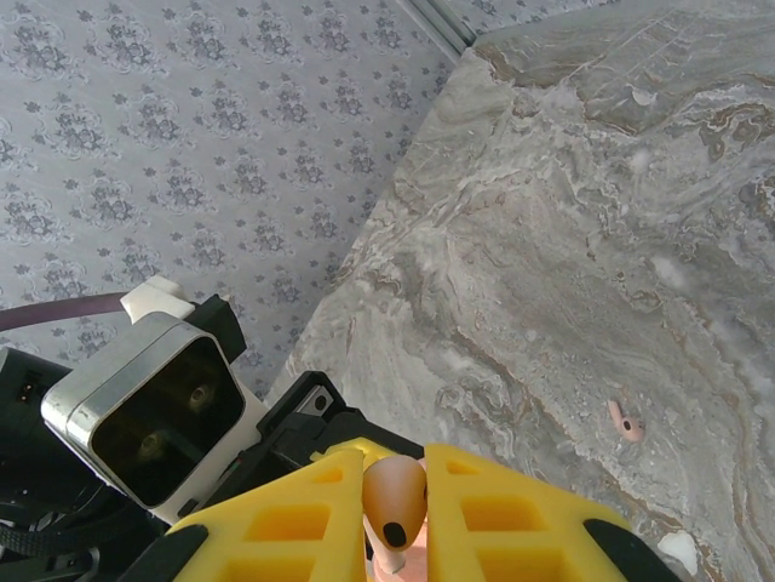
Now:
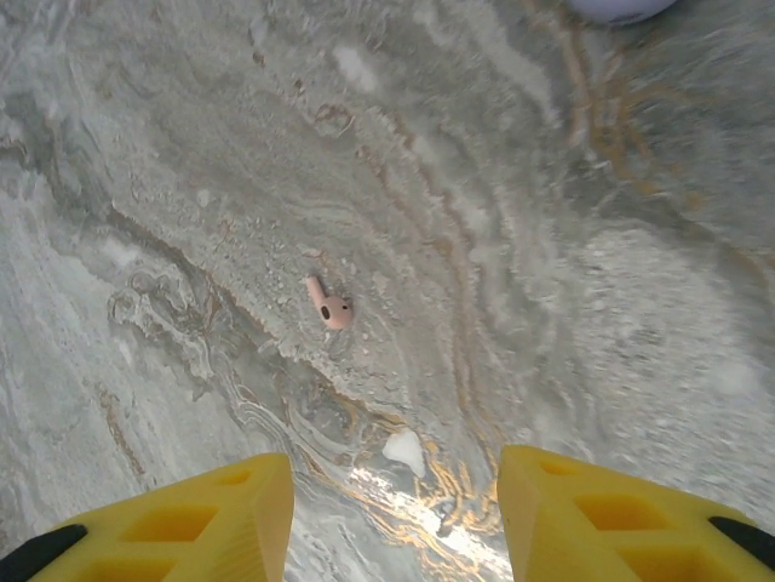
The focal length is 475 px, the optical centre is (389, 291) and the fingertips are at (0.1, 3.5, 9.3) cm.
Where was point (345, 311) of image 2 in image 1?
[640, 430]
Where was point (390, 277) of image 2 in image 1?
[680, 413]
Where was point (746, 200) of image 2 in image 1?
out of view
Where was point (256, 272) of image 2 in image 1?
[565, 391]
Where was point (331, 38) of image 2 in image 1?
[650, 250]
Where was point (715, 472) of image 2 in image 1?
out of view
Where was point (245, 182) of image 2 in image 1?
[567, 330]
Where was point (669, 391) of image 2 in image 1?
out of view
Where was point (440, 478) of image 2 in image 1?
[712, 579]
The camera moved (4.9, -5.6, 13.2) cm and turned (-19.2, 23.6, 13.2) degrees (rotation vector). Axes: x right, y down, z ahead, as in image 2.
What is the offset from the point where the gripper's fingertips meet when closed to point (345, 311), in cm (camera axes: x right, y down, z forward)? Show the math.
Match in image 1: (640, 430)
Lens distortion: small
With the camera's turn undone = (640, 430) rotated by (19.2, -23.6, -13.2) degrees = (425, 228)
Parallax in y = 228 − 311 = -83 px
Pixels from centre = 228 − 291 = -63 px
Depth = (focal length × move down − pixels from centre × move ahead) ÷ parallax = (475 × (-5.6) − (-63) × 13.2) ÷ (-83) = (-2660 − (-831.6)) ÷ (-83) = -1828.4 ÷ (-83) = 22.0 cm
Right of the camera = (x − centre x) × depth ÷ focal length = (345 − 389) × 22.0 ÷ 475 = -2.0 cm
Down from the camera = (y − centre y) × depth ÷ focal length = (311 − 291) × 22.0 ÷ 475 = 0.9 cm
Offset = (right, down, depth) − fingertips = (-2.0, 0.9, 22.0) − (0.1, 3.5, 9.3) = (-2.1, -2.6, 12.7) cm
Between the fingers? no
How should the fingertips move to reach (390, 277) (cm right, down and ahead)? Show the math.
Match in image 1: (680, 413)
Lens distortion: small
With the camera's turn undone = (680, 413) rotated by (19.2, -23.6, -13.2) degrees = (453, 206)
Parallax in y = 206 − 277 = -71 px
Pixels from centre = 206 − 291 = -85 px
Depth = (focal length × move down − pixels from centre × move ahead) ÷ parallax = (475 × (-5.6) − (-85) × 13.2) ÷ (-71) = (-2660 − (-1122)) ÷ (-71) = -1538 ÷ (-71) = 21.7 cm
Right of the camera = (x − centre x) × depth ÷ focal length = (390 − 389) × 21.7 ÷ 475 = 0.0 cm
Down from the camera = (y − centre y) × depth ÷ focal length = (277 − 291) × 21.7 ÷ 475 = -0.6 cm
Offset = (right, down, depth) − fingertips = (0.0, -0.6, 21.7) − (0.1, 3.5, 9.3) = (-0.1, -4.1, 12.4) cm
Between the fingers? no
